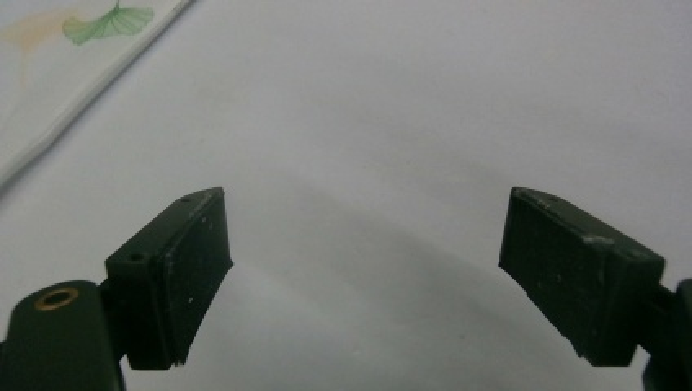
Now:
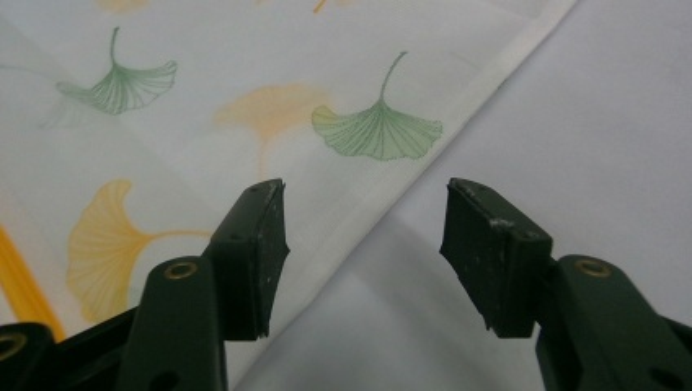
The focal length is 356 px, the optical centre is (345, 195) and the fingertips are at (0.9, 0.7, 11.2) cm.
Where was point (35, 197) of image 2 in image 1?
out of view
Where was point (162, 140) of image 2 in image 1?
out of view
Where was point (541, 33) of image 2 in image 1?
out of view
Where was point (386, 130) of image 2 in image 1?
[110, 21]
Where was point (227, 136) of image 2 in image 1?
out of view
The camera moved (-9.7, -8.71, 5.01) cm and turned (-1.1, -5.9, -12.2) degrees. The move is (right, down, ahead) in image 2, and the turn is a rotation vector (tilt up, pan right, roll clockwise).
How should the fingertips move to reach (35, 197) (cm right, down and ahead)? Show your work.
In image 1: out of view, so can't triangulate
Depth ≈ 15.7 cm
Right of the camera = (x - centre x) · depth / focal length = (35 - 345) · 15.7 / 356 = -13.7 cm
Down from the camera = (y - centre y) · depth / focal length = (197 - 195) · 15.7 / 356 = 0.1 cm
From the fingertips = (right, down, depth) - fingertips = (-13.7, 0.1, 15.7) - (0.9, 0.7, 11.2) = (-14.6, -0.6, 4.5) cm
Is that point where the fingertips would close? no
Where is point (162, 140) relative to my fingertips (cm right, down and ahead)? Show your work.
In image 1: out of view, so can't triangulate
Depth ≈ 16.4 cm
Right of the camera = (x - centre x) · depth / focal length = (162 - 345) · 16.4 / 356 = -8.4 cm
Down from the camera = (y - centre y) · depth / focal length = (140 - 195) · 16.4 / 356 = -2.5 cm
From the fingertips = (right, down, depth) - fingertips = (-8.4, -2.5, 16.4) - (0.9, 0.7, 11.2) = (-9.3, -3.2, 5.2) cm
Is that point where the fingertips would close? no
